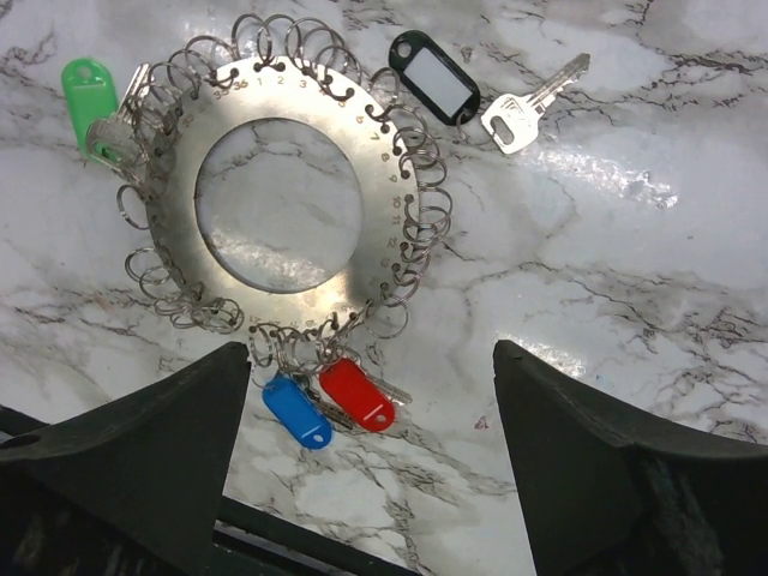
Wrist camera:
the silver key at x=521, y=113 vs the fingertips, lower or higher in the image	Higher.
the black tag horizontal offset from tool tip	2.3 centimeters to the right.
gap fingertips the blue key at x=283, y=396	12.5 centimeters.
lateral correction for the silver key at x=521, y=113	6.8 centimeters to the right.
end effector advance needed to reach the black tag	13.2 centimeters.
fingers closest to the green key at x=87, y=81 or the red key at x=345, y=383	The red key.
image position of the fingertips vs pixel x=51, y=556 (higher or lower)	Higher.
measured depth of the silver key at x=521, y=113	21.2 centimeters.
